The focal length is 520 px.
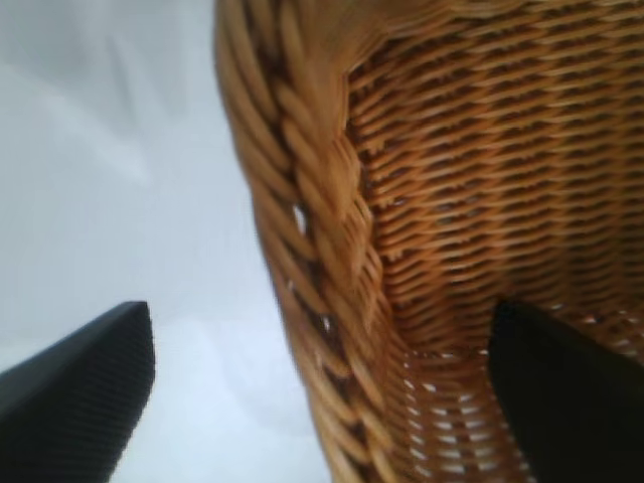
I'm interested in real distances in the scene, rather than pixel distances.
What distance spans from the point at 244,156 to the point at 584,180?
140 millimetres

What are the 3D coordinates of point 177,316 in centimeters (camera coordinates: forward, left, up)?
(19.5, 5.7, -3.3)

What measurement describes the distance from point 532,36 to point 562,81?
1.8 centimetres

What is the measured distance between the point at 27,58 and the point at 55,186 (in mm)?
41

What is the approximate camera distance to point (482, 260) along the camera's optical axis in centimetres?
18.3

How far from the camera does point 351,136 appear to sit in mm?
160

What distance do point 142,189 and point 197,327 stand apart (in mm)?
57

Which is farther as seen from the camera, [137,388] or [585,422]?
[137,388]

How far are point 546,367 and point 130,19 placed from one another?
150 millimetres

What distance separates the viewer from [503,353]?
115 mm

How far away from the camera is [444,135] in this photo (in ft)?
0.534

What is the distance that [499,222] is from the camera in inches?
7.06

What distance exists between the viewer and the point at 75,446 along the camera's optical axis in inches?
3.40

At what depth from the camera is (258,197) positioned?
0.281 feet

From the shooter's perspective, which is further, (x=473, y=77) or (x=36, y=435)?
(x=473, y=77)

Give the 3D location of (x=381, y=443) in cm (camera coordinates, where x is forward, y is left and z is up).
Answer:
(10.8, -1.1, -4.5)

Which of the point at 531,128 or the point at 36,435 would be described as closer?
the point at 36,435

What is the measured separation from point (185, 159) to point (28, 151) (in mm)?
49

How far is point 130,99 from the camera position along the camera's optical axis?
6.57 inches

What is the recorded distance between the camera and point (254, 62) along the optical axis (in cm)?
7.6

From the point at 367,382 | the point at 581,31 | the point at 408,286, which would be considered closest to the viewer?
the point at 367,382

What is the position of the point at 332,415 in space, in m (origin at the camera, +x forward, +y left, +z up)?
(0.102, -0.001, -0.037)

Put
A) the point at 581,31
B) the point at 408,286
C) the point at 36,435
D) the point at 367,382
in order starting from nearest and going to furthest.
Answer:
1. the point at 36,435
2. the point at 367,382
3. the point at 581,31
4. the point at 408,286
